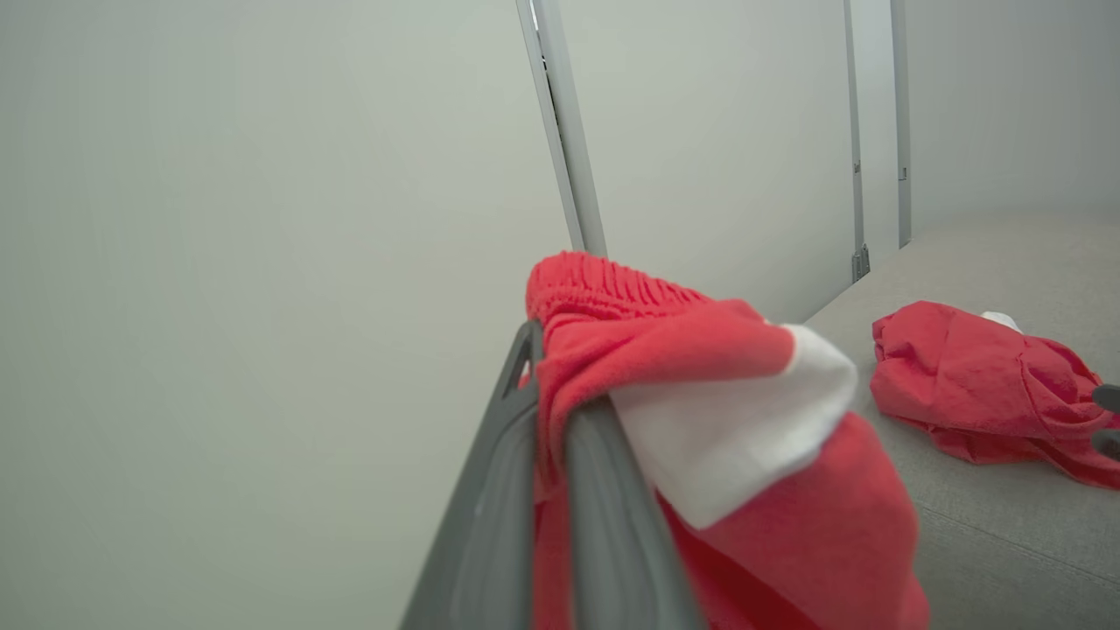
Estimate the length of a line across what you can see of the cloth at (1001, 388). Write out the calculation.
Real span ≈ 12.1 cm
Opposite edges: (978, 463), (1019, 333)
Span in the image = √((1019 − 978)² + (463 − 333)²) = 136 px
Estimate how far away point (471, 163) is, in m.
0.621
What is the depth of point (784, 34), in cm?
105.6
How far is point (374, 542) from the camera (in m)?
0.593
